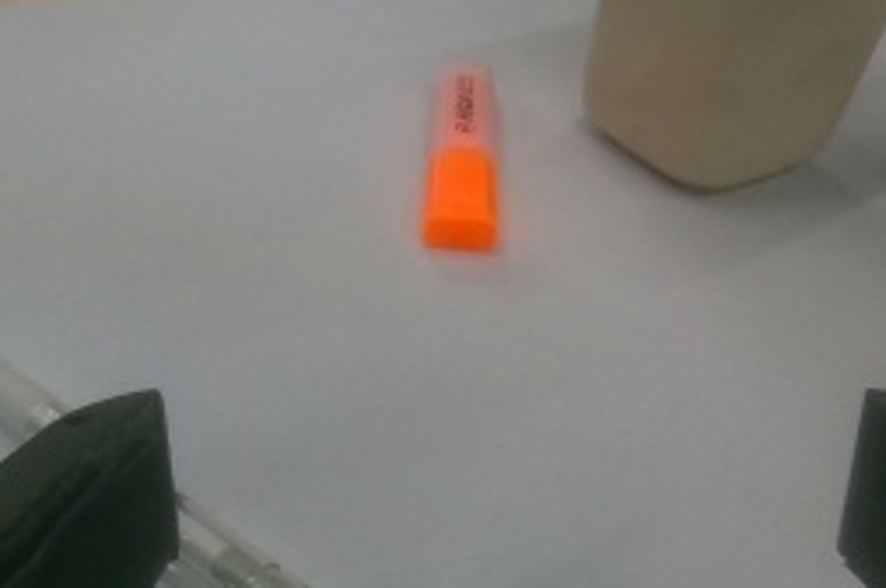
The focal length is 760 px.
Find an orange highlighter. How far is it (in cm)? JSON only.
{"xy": [464, 218], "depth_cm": 23.9}
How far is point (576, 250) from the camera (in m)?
0.252
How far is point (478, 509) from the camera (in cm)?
17.5
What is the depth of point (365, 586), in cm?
15.9
